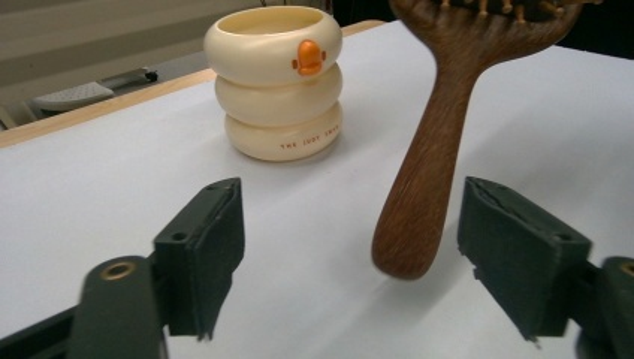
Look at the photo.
> If someone at the camera is told to take the leftmost of the two, which do they pick, the handle or the orange duck bill?
the orange duck bill
> To bring the handle toward the orange duck bill, should the gripper drag it rightward in the image?
no
